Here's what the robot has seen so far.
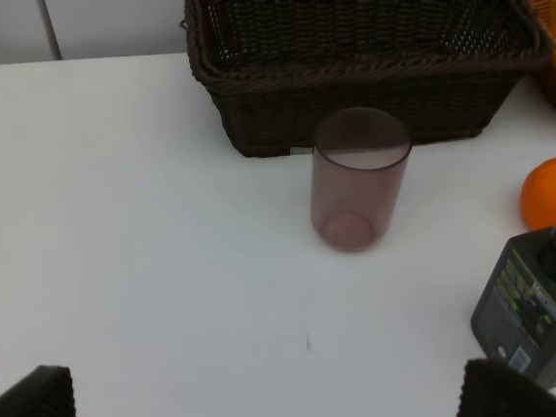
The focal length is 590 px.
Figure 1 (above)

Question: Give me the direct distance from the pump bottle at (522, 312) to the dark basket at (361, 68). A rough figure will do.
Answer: 9 inches

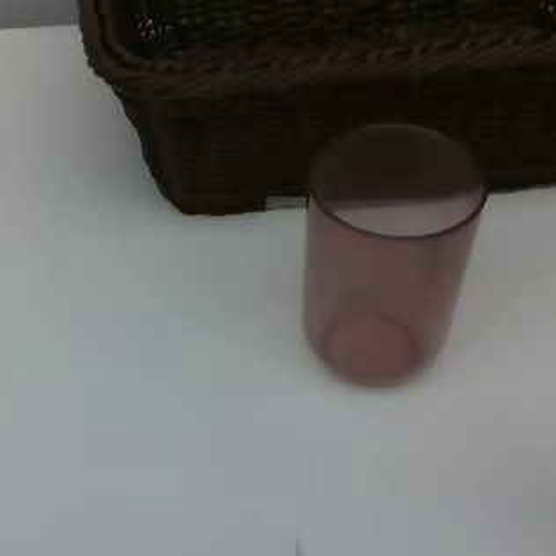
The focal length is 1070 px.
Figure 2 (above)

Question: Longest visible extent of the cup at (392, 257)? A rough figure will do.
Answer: 4 inches

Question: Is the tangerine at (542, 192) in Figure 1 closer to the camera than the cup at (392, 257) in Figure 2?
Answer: No

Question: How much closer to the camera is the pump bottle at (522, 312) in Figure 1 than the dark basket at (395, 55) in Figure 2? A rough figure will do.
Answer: 4 inches

